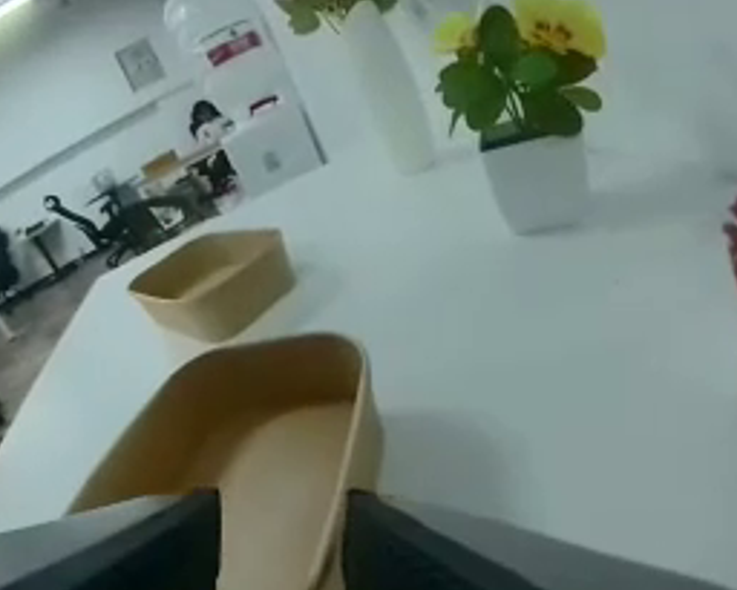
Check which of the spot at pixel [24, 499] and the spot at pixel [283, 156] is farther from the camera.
The spot at pixel [283, 156]

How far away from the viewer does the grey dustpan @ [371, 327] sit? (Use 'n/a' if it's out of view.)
n/a

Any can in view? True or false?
False

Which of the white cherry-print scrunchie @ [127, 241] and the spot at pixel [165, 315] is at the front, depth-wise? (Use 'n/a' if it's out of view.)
n/a

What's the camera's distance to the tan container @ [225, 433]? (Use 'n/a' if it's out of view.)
0.23 m

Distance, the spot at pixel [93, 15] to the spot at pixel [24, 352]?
3.98 m

